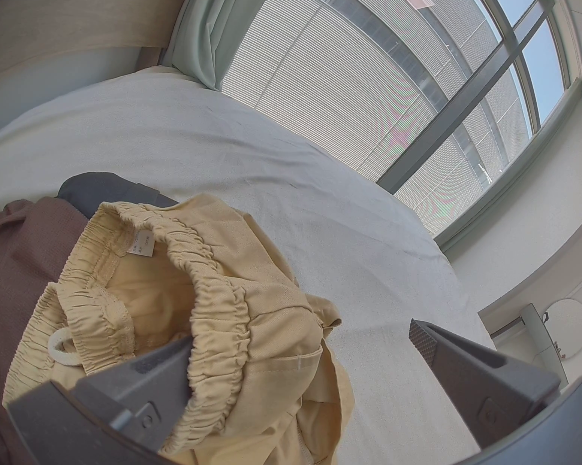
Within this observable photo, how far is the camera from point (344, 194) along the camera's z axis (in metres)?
0.693

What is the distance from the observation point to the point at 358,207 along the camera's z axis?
0.682m

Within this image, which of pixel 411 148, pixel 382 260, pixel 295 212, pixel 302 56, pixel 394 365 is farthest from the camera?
pixel 411 148

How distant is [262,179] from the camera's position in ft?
1.459

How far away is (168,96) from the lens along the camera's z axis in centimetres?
46.9

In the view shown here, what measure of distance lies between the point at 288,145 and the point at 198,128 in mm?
376

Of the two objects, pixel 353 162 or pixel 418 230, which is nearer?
pixel 418 230

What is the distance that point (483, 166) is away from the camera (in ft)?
3.842

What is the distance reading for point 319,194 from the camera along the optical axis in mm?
564

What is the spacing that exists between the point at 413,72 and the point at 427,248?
108.1 cm

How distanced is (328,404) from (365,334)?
0.182 metres

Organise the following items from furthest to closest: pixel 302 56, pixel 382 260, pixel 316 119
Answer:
pixel 316 119, pixel 302 56, pixel 382 260

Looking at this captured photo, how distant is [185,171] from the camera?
31.7cm

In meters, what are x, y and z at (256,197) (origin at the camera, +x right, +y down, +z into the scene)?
(-0.069, -0.071, 0.388)

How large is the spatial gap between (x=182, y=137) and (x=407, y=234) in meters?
0.949

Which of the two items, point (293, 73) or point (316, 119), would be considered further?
point (316, 119)

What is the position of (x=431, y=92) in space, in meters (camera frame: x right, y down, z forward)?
(0.896, -0.932, 0.891)

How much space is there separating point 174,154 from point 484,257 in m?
2.319

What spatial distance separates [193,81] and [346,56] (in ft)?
2.554

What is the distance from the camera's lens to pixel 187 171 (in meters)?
0.320

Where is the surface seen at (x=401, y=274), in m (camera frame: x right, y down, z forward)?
(0.325, 0.128, 0.512)

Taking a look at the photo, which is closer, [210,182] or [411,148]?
[210,182]

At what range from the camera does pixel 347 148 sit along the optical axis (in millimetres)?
1176
